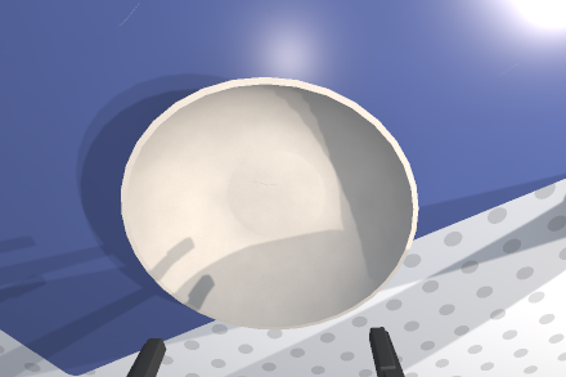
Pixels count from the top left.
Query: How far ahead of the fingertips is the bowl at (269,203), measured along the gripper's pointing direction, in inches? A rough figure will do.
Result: 5 inches
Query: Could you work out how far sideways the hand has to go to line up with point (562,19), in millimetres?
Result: right by 161 millimetres
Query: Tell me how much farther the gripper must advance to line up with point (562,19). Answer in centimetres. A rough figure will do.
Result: 12 centimetres
